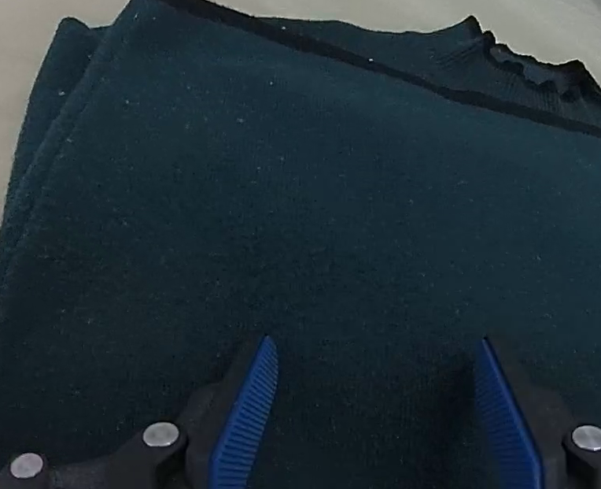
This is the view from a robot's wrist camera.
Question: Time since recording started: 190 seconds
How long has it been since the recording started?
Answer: It has been 190 seconds since the recording started.

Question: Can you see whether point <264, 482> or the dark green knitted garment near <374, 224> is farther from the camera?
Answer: The dark green knitted garment near <374, 224>.

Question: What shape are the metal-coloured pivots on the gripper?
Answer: Round

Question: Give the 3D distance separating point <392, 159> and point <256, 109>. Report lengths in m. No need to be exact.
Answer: About 0.05m.

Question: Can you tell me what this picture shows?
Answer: A gripper with blue-padded fingers is held open over a folded dark teal piece of knitted fabric on a pale surface.

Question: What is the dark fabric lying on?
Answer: A pale surface

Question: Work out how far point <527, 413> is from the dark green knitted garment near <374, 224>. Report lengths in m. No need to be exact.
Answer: About 0.09m.

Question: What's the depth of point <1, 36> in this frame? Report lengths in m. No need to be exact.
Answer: About 0.18m.

